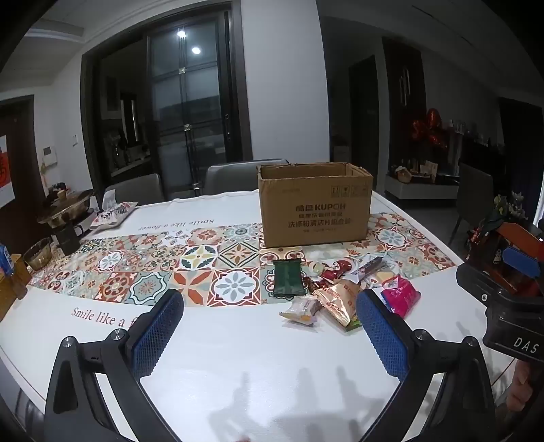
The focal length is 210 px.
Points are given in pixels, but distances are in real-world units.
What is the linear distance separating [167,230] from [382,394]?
62.8cm

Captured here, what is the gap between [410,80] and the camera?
164.6 cm

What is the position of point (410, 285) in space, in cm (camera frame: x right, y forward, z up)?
(21.9, 26.3, -8.3)

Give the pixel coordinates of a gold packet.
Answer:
(335, 300)

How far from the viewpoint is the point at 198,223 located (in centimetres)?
59.3

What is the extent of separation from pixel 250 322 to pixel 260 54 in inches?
63.54

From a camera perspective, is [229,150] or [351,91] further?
[351,91]

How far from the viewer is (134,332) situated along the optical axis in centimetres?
6.3

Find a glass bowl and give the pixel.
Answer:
[38, 253]

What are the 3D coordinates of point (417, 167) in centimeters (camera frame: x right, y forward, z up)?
(194.6, 215.2, 84.4)

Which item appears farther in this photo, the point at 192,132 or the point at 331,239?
the point at 192,132

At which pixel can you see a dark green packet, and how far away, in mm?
[288,276], 351 mm

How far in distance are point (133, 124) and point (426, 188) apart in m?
4.653

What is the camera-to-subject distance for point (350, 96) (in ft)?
9.455

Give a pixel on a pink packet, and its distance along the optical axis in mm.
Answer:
(398, 294), 257 mm

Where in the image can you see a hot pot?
(66, 207)

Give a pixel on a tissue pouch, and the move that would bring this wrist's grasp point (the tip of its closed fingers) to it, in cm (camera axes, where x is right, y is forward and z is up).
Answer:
[113,212], offset (-57.8, 48.7, 10.5)

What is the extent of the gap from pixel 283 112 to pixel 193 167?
83.5 cm

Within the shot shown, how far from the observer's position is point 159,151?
1483 millimetres

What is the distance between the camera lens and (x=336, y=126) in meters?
3.384

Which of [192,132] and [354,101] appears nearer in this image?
[192,132]

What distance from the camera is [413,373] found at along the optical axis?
0.147ft

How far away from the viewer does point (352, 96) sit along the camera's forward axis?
279.6cm
